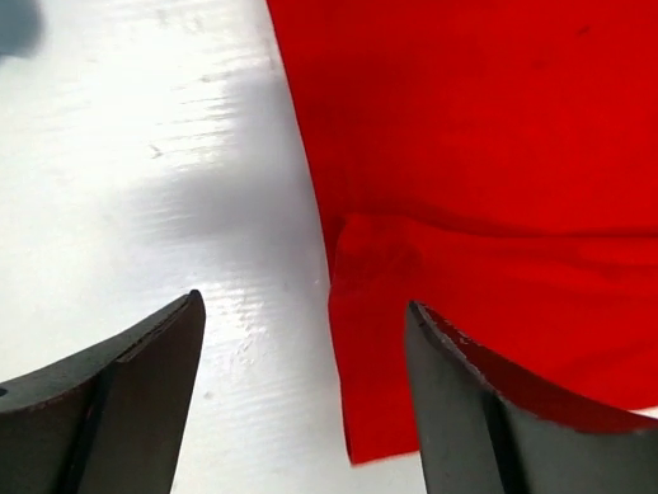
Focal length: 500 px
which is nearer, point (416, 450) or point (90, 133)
point (90, 133)
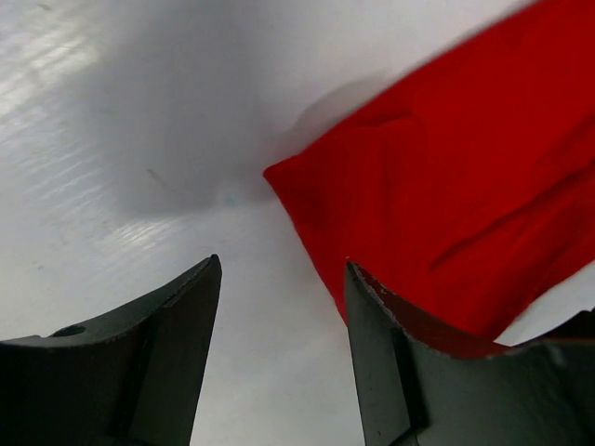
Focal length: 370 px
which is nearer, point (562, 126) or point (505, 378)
point (505, 378)
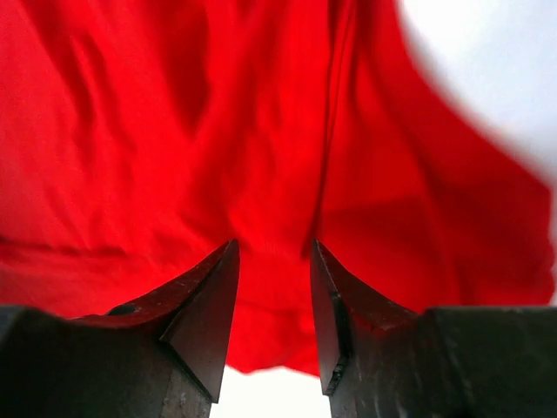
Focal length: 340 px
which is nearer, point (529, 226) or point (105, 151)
point (529, 226)
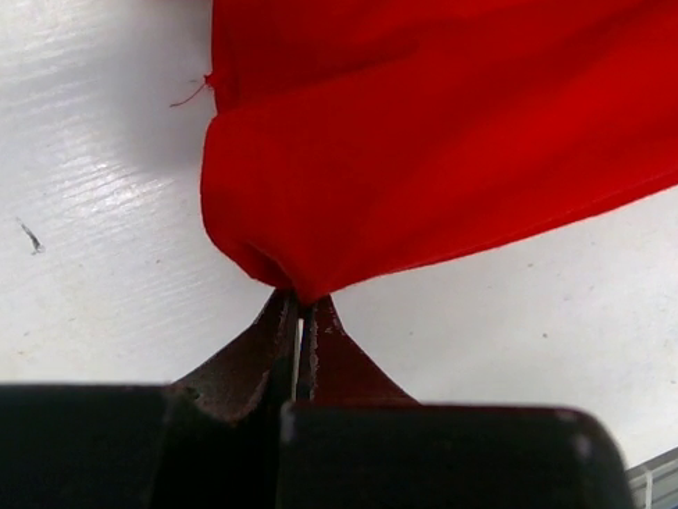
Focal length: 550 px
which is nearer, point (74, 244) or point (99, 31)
point (99, 31)
